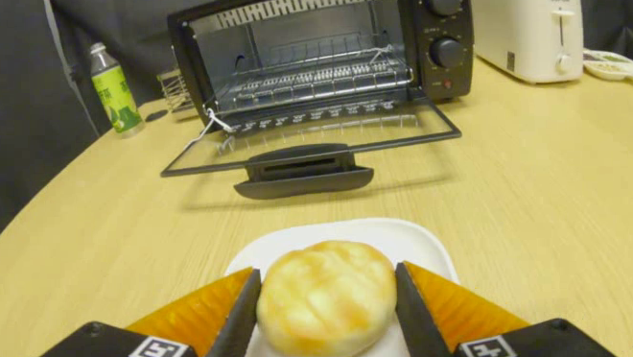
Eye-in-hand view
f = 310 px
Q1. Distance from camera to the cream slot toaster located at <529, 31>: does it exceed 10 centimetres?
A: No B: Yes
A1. B

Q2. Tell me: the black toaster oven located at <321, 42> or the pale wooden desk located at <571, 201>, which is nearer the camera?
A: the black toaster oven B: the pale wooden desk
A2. B

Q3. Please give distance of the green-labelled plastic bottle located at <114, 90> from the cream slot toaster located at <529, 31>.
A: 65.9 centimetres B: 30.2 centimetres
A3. A

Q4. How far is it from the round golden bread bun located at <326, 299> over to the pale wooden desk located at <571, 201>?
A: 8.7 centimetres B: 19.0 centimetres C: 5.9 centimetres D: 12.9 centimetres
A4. B

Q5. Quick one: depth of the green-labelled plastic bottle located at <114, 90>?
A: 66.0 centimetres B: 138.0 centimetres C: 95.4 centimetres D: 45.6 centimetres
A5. D

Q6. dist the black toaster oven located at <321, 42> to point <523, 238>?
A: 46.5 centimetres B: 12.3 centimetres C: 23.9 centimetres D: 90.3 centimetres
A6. A

